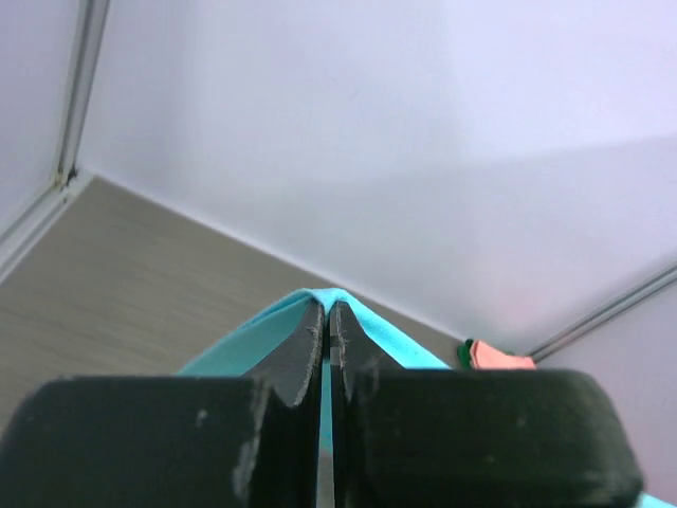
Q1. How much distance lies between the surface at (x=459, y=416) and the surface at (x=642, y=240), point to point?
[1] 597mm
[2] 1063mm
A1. 2

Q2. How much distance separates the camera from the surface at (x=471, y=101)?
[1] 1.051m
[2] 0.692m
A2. 2

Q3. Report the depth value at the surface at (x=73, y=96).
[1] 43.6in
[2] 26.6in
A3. 2

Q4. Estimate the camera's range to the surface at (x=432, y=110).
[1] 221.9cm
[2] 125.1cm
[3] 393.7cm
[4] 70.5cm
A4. 4

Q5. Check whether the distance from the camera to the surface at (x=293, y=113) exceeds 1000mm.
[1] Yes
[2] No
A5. 2

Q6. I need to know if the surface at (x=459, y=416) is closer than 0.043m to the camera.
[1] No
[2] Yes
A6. 2

